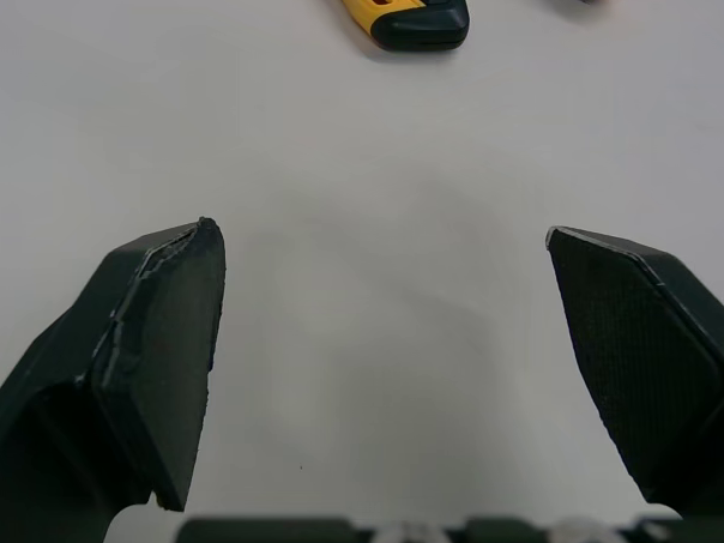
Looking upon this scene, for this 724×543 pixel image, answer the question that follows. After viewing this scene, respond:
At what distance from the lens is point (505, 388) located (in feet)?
0.346

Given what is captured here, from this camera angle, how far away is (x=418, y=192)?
0.138 m

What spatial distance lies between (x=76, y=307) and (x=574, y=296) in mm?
81

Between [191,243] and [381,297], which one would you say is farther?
[381,297]

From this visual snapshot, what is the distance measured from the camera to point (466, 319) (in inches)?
4.66

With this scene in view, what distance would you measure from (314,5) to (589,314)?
0.159m

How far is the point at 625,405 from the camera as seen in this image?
7.2 cm

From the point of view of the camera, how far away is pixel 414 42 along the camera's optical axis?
169 millimetres

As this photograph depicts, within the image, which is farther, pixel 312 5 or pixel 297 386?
pixel 312 5

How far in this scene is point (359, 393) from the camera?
0.111 m

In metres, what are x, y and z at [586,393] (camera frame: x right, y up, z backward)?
(0.046, -0.025, -0.097)

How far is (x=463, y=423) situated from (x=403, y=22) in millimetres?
139

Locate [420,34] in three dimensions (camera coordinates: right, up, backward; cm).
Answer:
(2.1, 8.5, -16.8)

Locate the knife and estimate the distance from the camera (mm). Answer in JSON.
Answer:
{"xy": [403, 8], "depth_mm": 169}

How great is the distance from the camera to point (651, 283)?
0.065m

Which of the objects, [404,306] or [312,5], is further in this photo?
[312,5]

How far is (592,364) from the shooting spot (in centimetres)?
8.1

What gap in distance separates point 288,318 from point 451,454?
0.050m
